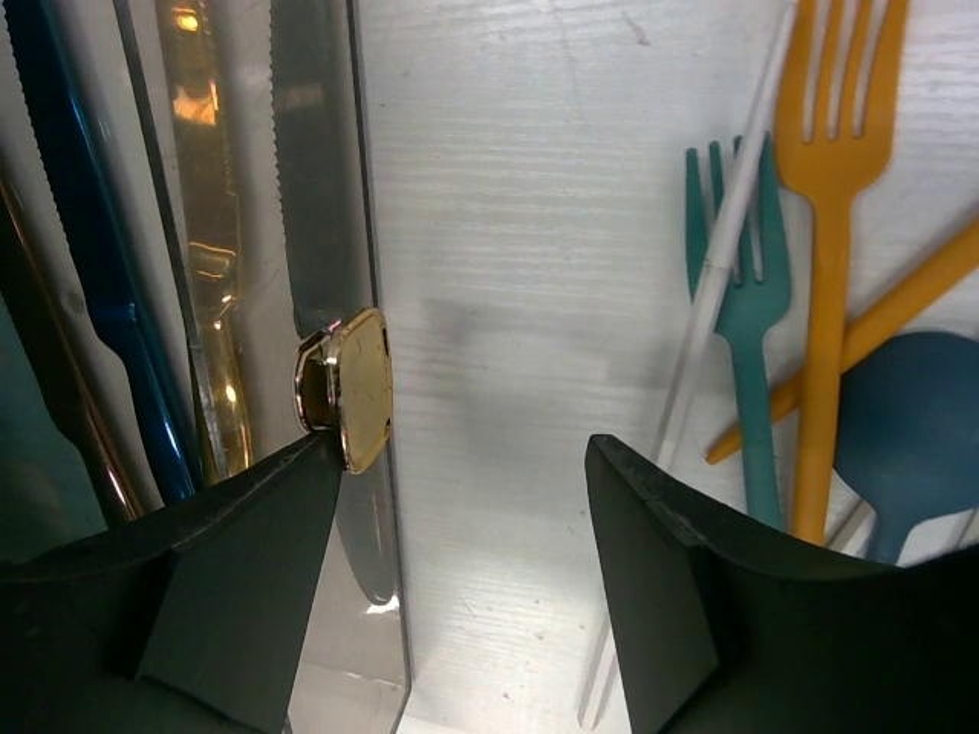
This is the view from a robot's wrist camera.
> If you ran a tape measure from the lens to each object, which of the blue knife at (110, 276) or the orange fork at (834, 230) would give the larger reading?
the blue knife
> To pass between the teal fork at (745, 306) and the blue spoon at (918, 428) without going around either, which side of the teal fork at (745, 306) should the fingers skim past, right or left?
right
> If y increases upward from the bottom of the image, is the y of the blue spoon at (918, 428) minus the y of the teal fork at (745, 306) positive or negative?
negative
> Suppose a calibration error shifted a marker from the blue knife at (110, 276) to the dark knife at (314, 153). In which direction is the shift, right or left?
right
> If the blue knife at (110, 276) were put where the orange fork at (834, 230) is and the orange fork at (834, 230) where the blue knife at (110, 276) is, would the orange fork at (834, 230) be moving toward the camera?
no
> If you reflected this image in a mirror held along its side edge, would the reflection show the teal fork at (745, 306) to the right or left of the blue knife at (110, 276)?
left
